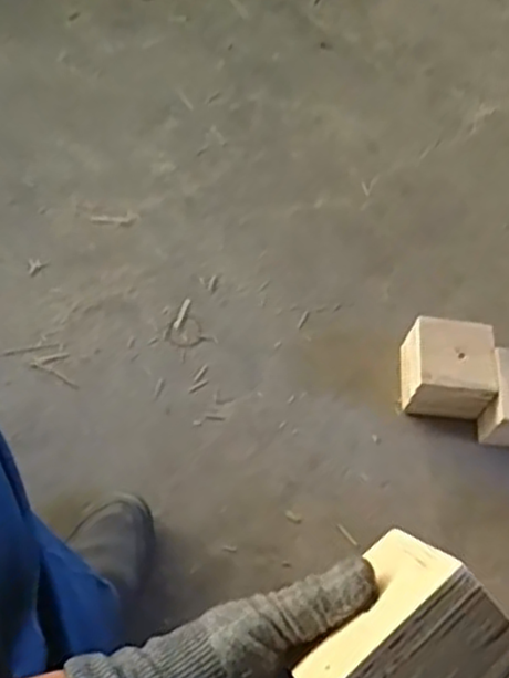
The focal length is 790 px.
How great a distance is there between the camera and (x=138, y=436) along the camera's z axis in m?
0.909

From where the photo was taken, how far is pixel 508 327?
1065 millimetres

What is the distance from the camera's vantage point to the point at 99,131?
3.870ft

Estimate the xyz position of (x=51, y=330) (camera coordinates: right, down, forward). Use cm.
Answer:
(-25.3, -1.1, 98.7)

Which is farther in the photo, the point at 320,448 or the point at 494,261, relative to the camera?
the point at 494,261

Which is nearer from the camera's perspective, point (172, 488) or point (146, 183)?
point (172, 488)

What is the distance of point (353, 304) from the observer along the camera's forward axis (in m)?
1.035

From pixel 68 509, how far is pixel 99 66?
0.762m

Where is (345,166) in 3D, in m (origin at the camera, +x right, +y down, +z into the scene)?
(0.138, -0.260, 1.181)

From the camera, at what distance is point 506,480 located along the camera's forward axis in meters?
0.923

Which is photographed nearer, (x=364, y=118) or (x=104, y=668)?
(x=104, y=668)

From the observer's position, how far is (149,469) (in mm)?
892

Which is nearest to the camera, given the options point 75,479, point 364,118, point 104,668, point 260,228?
point 104,668

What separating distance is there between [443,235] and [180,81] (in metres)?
0.494

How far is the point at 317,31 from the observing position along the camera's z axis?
1.371 m

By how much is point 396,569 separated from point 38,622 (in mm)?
296

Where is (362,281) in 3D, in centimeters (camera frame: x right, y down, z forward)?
(14.6, -7.8, 105.7)

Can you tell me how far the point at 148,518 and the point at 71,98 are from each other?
0.691 meters

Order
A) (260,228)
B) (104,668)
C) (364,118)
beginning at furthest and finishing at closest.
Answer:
1. (364,118)
2. (260,228)
3. (104,668)

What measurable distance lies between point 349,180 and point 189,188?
0.236 metres

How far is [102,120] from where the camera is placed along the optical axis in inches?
46.95

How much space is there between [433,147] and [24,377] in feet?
2.289

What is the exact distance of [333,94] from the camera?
1.284 metres
